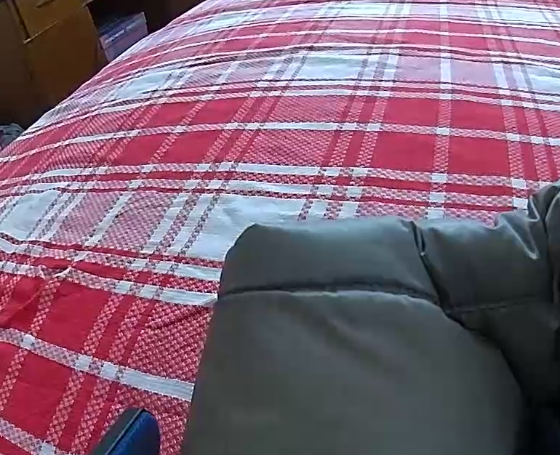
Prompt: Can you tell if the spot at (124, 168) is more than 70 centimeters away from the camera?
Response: No

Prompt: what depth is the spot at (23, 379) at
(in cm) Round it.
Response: 17 centimeters

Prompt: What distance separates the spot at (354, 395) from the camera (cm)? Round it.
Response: 9 centimeters

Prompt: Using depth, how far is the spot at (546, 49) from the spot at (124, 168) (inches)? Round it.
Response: 12 inches

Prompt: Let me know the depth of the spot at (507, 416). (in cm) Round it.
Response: 9 centimeters

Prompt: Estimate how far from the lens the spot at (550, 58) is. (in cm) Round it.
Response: 27 centimeters

